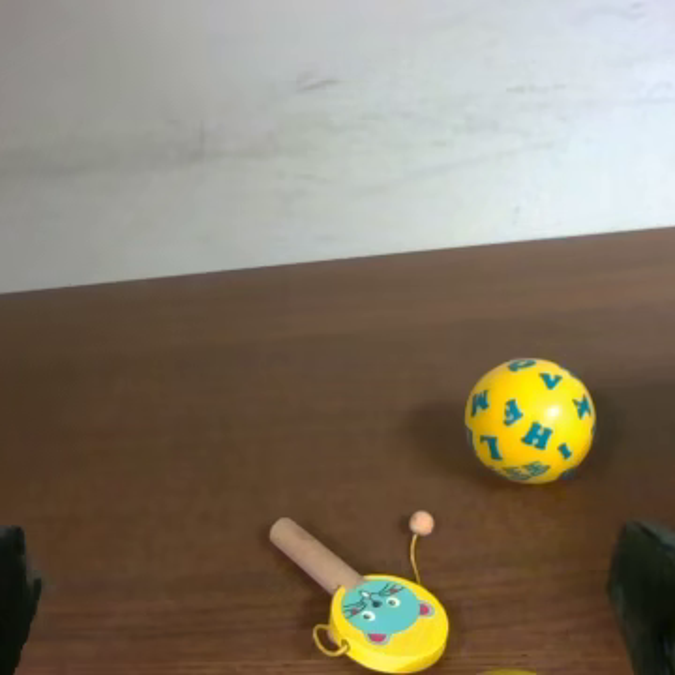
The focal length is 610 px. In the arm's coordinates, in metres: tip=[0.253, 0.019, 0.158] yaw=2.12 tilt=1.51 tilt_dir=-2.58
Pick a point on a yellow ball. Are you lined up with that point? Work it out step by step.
Yellow ball: at (527, 415)
Going straight down, the gripper lands: below the picture
Offset right in the picture ~ 0.089 m
Offset up in the picture ~ 0.187 m
Picture right, in the arm's axes = (cos(yaw), sin(yaw)) = (cos(2.12), sin(2.12)) = (-0.522, 0.853)
Picture up, in the arm's axes = (-sin(yaw), cos(yaw)) = (-0.853, -0.522)
Move = offset right * picture right + offset up * picture up = 0.089 * (-0.522, 0.853) + 0.187 * (-0.853, -0.522) = (-0.206, -0.022) m
New position = tip + move = (0.253, 0.019) + (-0.206, -0.022) = (0.047, -0.003) m
Length of the move = sqrt((-0.206)**2 + (-0.022)**2) = 0.207 m
Lined up (within 0.02 m)? 0.207 >= 0.02, so no
